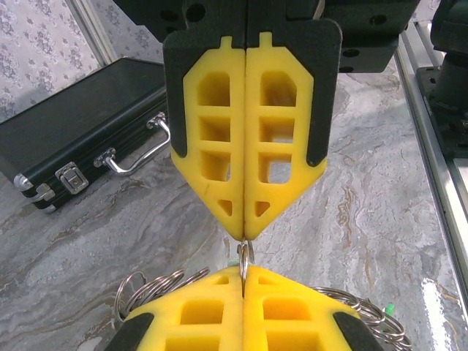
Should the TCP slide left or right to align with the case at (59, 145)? That's left.
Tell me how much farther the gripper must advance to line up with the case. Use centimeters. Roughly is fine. About 28 centimetres, forward only.
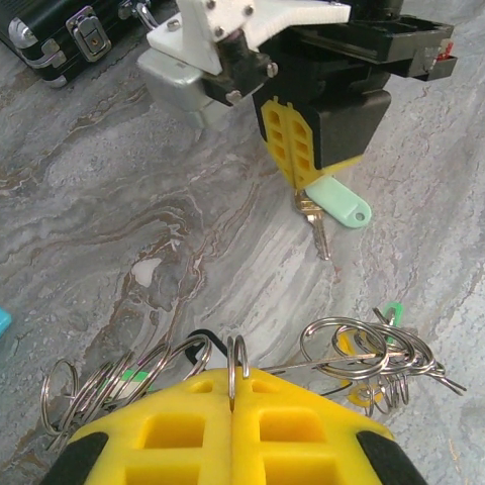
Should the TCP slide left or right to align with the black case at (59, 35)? That's left.
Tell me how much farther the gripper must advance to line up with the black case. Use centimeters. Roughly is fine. About 29 centimetres, forward only.
